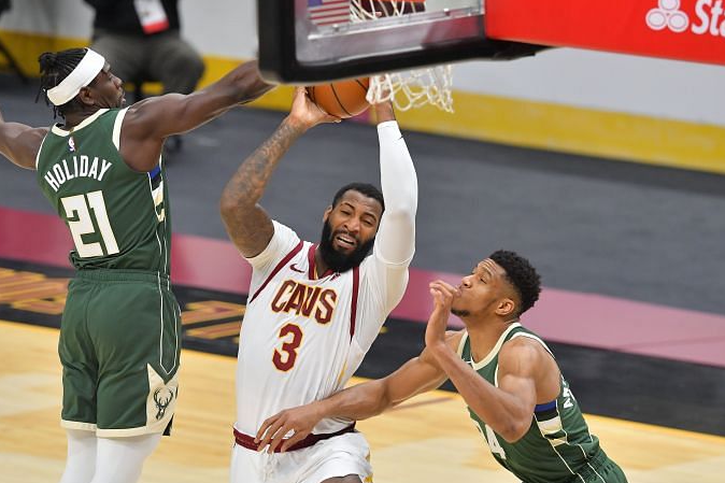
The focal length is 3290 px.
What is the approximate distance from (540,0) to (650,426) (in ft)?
24.9

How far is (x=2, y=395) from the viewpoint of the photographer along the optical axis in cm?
1636

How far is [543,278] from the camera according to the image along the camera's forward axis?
2111 centimetres

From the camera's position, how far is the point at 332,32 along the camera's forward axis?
859 cm

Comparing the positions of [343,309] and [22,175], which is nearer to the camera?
[343,309]

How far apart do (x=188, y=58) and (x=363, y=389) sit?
13925mm

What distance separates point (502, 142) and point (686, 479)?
13415 millimetres

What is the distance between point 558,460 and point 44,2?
2083cm

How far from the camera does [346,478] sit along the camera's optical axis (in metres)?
11.0

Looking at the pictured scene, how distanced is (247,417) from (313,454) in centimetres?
28

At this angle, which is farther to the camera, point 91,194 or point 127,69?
point 127,69

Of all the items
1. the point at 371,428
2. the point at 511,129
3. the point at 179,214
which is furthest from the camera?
the point at 511,129

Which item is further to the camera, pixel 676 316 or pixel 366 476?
pixel 676 316

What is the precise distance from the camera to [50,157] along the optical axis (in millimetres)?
10968

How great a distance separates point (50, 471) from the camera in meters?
14.4

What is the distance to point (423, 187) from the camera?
25.2 metres

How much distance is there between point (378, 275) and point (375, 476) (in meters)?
3.45

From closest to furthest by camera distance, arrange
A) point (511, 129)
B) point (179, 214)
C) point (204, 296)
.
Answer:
point (204, 296), point (179, 214), point (511, 129)

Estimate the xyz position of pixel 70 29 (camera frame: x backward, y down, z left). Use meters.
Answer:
(-31.11, -2.00, 2.76)

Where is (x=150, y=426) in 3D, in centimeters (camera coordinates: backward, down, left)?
(-1093, 61, 71)

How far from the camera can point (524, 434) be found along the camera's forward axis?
10383 mm

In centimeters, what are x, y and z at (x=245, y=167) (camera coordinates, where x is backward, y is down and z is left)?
(-1125, -25, 40)

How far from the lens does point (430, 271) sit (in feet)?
69.2
